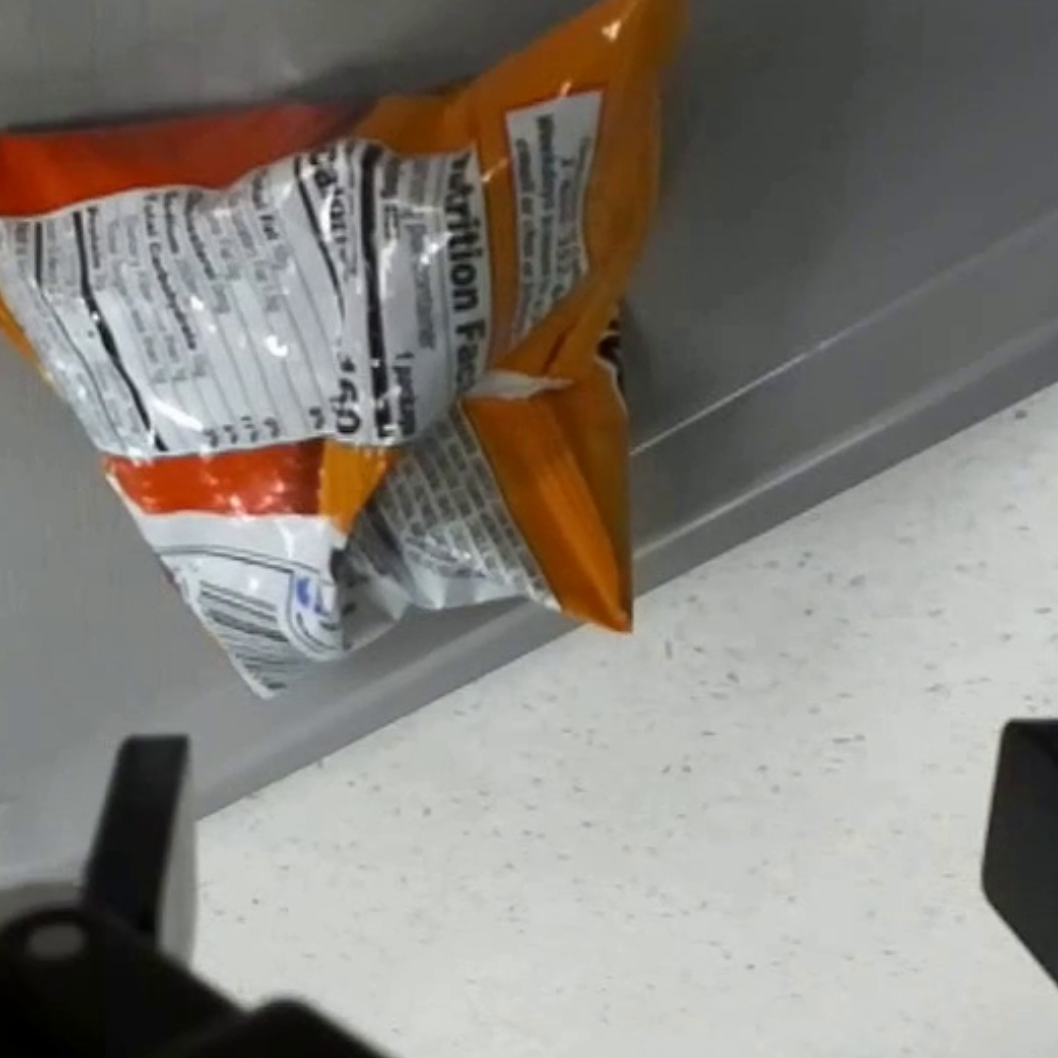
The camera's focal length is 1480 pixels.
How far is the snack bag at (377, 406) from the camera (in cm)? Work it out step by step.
Actual size ~ 8.0 cm
Edge pixels: (305, 107), (426, 606)
Size in pixels = sqrt((426 - 305)**2 + (606 - 107)**2) = 513 px
Distance = focal length * actual size / size in pixels = 1480 * 8.0 / 513 = 23.1 cm
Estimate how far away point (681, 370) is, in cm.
27.0
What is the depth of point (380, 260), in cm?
19.8
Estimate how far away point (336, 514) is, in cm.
22.1
